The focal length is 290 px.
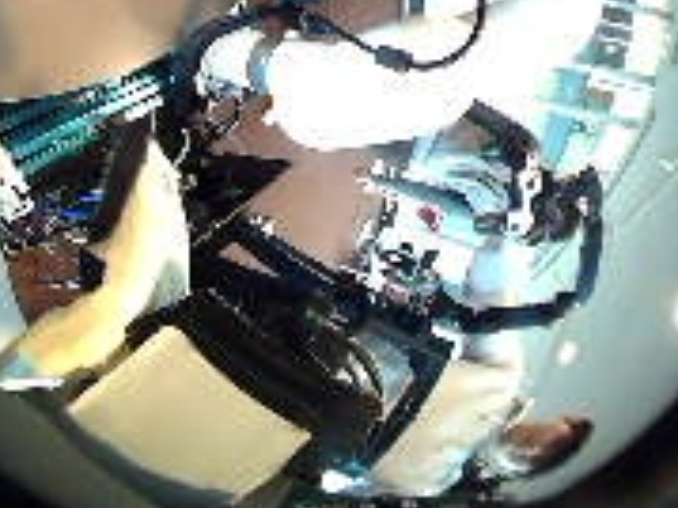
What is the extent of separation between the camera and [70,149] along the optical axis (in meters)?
0.300

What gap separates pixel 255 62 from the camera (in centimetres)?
31.3

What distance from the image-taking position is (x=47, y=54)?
15.6 centimetres

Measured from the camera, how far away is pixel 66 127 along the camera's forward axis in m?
0.272

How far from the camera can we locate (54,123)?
0.840ft

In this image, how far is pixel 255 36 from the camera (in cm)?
31.5

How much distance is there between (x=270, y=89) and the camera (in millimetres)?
331

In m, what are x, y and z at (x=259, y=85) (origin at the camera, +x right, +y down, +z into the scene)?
(-0.109, -0.215, 0.338)

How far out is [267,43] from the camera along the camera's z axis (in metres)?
0.304

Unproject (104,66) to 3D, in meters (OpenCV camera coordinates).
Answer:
(-0.263, -0.160, 0.211)

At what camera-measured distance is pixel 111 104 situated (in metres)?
0.301
